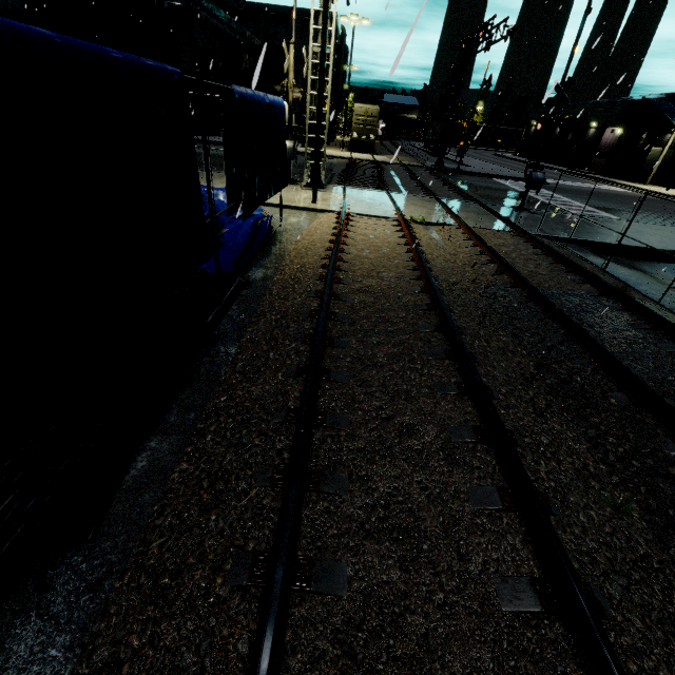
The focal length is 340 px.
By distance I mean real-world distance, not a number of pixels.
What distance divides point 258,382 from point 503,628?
125 inches

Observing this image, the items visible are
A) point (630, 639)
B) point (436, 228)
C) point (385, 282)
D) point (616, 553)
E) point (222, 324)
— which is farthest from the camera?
point (436, 228)

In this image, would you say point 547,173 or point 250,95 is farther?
point 547,173

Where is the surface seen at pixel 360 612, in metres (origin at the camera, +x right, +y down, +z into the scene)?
(0.15, 1.87, 2.30)

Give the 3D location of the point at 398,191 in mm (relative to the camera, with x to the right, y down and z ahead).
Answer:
(3305, -7960, 18391)

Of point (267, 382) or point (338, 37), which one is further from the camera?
point (338, 37)

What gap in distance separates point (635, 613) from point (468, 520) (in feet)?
3.98

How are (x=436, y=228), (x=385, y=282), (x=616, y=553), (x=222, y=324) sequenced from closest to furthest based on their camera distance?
1. (x=616, y=553)
2. (x=222, y=324)
3. (x=385, y=282)
4. (x=436, y=228)

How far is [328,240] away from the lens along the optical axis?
9.02 meters

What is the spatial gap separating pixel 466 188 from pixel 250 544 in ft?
81.6

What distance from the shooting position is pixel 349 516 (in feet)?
9.34

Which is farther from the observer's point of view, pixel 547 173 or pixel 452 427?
pixel 547 173

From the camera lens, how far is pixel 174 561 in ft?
8.18

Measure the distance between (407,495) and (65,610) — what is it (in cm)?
262

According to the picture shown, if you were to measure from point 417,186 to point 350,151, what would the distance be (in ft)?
59.8

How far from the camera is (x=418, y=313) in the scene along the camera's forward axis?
6.05 m

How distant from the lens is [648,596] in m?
2.60

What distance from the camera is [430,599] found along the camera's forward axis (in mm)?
2406

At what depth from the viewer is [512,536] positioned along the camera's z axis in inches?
112

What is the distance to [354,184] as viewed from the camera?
18422 millimetres

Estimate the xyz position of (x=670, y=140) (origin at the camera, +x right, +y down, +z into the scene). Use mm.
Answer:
(33676, -19907, 34156)

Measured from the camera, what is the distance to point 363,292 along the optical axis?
21.6ft

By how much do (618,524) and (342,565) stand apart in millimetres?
2614
